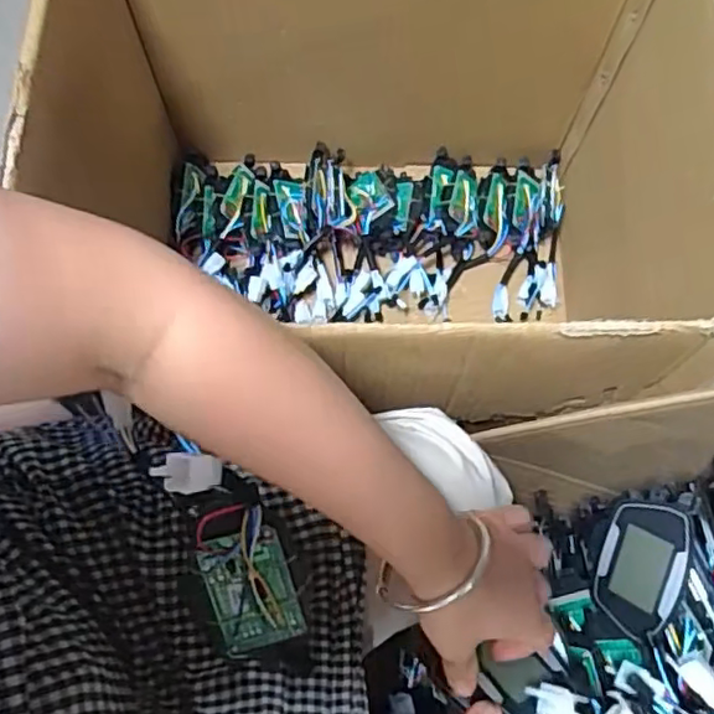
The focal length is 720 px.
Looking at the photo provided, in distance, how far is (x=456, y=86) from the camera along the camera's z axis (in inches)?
33.14

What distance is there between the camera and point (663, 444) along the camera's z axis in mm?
515

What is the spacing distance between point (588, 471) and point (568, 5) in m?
0.466

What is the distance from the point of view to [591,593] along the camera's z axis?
510mm

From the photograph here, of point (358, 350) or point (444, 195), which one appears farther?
point (444, 195)

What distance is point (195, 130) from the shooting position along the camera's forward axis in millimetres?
933

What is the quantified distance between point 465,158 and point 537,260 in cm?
16.8

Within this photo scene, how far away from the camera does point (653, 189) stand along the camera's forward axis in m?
0.895

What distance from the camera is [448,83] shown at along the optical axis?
84.0 cm

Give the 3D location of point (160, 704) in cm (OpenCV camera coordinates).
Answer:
(-12.7, 22.6, 46.5)

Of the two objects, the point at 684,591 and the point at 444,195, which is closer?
the point at 684,591

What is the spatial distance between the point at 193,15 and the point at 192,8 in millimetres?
11

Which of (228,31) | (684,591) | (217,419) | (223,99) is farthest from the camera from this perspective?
(223,99)

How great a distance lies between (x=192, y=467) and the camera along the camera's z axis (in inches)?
13.11

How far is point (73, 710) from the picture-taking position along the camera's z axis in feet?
1.116

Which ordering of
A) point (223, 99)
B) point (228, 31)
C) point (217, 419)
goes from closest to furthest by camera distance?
1. point (217, 419)
2. point (228, 31)
3. point (223, 99)

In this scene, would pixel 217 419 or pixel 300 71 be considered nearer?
pixel 217 419

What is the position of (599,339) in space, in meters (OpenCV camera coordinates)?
(0.168, -0.012, 0.491)

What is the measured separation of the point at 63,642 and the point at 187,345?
175 millimetres

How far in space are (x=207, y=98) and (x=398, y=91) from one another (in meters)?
0.232

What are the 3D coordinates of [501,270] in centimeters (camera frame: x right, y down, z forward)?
(19.2, -11.3, 94.7)

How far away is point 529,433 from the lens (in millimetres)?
505

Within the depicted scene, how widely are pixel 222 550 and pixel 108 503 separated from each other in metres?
0.084
